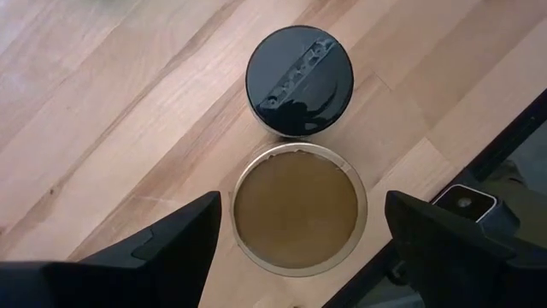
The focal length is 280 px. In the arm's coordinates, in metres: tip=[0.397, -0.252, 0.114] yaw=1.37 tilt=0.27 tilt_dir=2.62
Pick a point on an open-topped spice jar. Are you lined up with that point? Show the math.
Open-topped spice jar: at (298, 208)
Where the gripper would land: (296, 198)
Offset right in the image ≈ 0.001 m
Offset up in the image ≈ -0.004 m
Image right, in the arm's axes = (cos(yaw), sin(yaw)) = (cos(1.37), sin(1.37)) = (0.199, 0.980)
Image up, in the arm's axes = (-sin(yaw), cos(yaw)) = (-0.980, 0.199)
Move = offset right × image right + offset up × image up = 0.001 × (0.199, 0.980) + (-0.004) × (-0.980, 0.199) = (0.004, 0.000) m
Goal = tip + move = (0.397, -0.252) + (0.004, 0.000) = (0.401, -0.252) m
Length of the move = √(0.004² + 0.000²) = 0.004 m
Lined up (within 0.02 m)? 0.004 < 0.02, so yes
